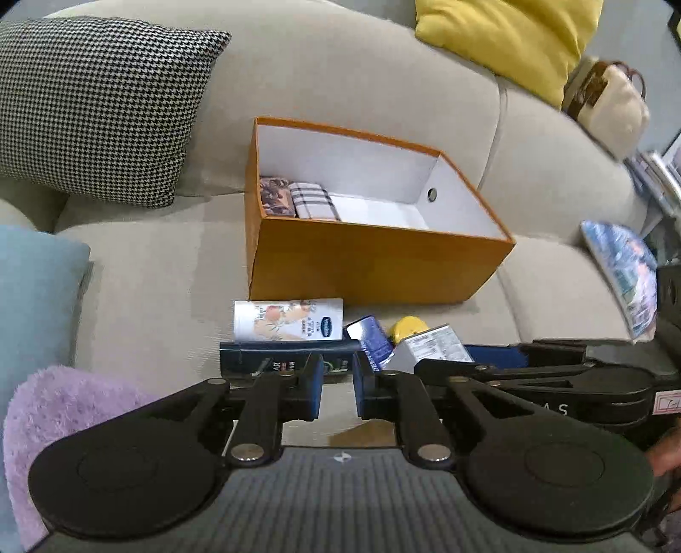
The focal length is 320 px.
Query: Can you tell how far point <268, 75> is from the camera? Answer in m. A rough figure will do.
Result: 0.32
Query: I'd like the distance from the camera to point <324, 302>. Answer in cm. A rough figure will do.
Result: 32
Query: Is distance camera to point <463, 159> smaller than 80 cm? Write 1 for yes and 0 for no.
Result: 1
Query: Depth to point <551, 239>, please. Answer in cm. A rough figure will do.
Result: 62
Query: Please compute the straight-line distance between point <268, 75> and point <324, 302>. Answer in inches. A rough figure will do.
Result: 11
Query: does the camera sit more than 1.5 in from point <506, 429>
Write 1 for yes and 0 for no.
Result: 1
